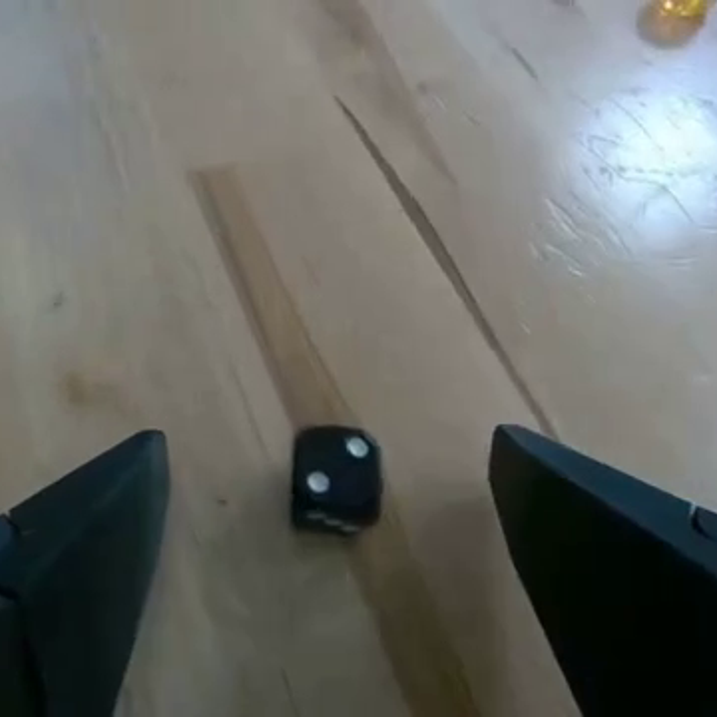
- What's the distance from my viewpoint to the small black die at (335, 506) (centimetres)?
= 10.0
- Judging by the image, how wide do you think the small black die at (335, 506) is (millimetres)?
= 14
